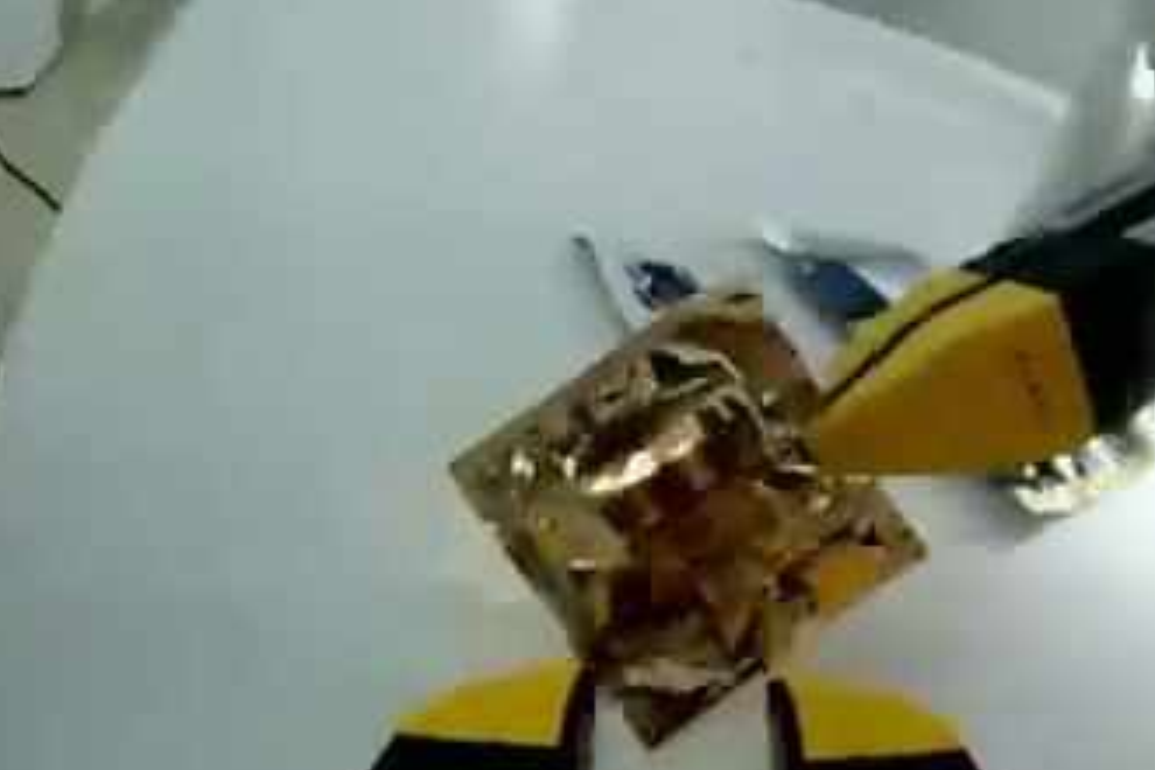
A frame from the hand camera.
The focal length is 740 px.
required jaw opening for the gold foil packet @ <656, 495> (cm): 5.0
